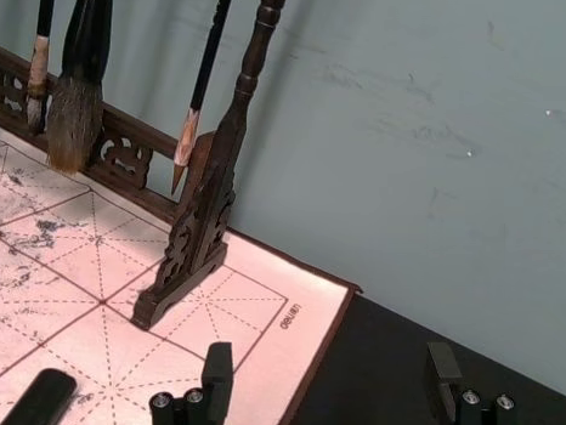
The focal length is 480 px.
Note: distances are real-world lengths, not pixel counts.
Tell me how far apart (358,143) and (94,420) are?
0.864 feet

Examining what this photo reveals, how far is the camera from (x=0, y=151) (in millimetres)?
421

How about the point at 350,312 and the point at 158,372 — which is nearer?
the point at 158,372

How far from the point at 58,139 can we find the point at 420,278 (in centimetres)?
29.4

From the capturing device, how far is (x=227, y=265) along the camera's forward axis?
1.276 ft

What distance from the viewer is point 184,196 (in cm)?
31.3

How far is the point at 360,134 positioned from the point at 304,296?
0.138 meters

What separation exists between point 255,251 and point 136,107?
0.169m

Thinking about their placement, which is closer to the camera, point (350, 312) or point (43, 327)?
point (43, 327)

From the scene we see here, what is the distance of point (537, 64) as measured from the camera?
32.4 cm

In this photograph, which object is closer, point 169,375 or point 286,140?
point 169,375

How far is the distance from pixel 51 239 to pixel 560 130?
0.372m

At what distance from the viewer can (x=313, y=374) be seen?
1.031ft

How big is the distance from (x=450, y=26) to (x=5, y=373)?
34.9 cm

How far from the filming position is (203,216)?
12.11 inches

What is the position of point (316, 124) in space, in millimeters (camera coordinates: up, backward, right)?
(72, -390, 28)

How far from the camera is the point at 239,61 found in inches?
15.37

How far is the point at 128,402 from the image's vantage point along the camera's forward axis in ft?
0.847

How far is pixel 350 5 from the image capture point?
35.2 centimetres

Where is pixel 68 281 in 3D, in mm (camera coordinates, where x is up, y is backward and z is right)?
(-45, -318, -139)

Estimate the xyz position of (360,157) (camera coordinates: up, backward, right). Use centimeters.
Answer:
(4.5, -38.6, 6.3)
